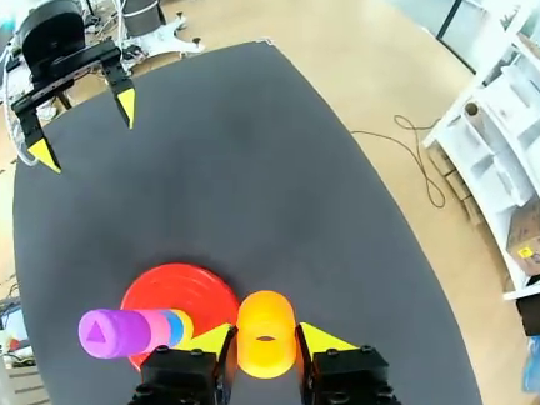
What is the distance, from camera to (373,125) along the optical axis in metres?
1.42

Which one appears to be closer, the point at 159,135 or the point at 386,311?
the point at 386,311

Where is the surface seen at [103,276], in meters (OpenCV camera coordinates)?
(-0.249, 0.103, 0.325)

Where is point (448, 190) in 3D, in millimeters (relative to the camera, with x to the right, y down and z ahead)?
(1015, -96, 1269)

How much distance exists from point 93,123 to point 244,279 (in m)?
0.44

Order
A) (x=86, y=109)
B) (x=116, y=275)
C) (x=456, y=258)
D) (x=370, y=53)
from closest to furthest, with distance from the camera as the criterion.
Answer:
(x=116, y=275)
(x=86, y=109)
(x=456, y=258)
(x=370, y=53)

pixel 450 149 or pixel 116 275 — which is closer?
pixel 116 275

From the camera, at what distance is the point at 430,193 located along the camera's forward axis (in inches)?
49.29

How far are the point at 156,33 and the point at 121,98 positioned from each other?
1.96 metres

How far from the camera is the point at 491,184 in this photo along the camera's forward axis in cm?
105.5

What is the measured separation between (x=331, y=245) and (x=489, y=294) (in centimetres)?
137.4

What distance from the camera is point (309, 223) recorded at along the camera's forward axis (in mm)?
377

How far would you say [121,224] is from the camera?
0.36m

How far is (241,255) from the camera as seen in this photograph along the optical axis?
1.159ft

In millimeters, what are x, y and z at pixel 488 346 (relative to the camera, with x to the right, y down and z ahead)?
(1199, 744, 903)

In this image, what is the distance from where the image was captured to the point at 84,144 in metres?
0.42

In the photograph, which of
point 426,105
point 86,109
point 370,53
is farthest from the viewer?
point 370,53

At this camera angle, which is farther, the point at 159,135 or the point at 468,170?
the point at 468,170

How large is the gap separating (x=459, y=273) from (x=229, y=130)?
4.301ft

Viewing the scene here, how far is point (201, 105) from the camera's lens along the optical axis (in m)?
0.46

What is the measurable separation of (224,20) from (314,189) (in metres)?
2.23

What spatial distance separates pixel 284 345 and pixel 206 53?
607 millimetres

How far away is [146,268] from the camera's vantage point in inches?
13.25
